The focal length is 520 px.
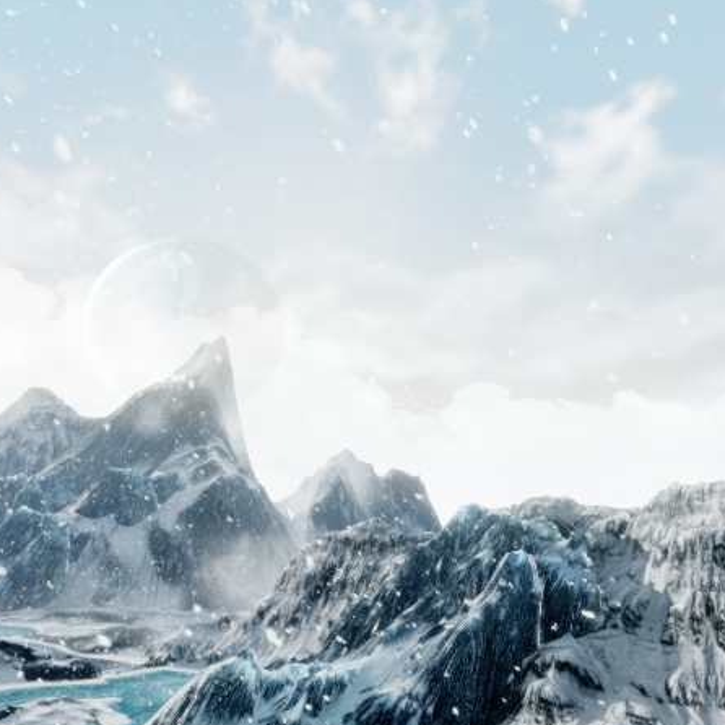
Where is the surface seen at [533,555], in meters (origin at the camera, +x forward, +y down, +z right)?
(14.22, 5.00, 4.30)

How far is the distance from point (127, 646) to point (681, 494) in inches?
749

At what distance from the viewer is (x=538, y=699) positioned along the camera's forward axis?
32.0 feet

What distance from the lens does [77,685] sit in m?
13.9

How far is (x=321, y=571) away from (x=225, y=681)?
9937mm

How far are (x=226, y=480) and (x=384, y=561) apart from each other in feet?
95.1

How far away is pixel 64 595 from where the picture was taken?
3215cm

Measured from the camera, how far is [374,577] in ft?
61.5

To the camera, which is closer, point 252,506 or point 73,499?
point 252,506

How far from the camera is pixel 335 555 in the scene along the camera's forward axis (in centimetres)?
2038

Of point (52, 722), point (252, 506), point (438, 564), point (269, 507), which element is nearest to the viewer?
point (52, 722)

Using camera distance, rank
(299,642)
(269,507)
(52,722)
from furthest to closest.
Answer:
(269,507) → (299,642) → (52,722)

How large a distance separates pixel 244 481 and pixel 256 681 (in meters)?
37.5

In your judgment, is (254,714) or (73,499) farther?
(73,499)

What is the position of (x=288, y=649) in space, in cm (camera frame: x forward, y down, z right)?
(1744, 946, -256)

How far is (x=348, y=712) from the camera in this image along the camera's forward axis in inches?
410

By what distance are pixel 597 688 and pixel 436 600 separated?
14.4 feet

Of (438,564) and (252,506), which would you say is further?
(252,506)

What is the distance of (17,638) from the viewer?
20.3 metres

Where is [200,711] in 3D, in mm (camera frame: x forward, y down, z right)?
(9843, 6558, -3099)

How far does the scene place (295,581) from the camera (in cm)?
2042

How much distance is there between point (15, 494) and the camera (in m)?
47.4

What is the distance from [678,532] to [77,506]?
42.0 meters
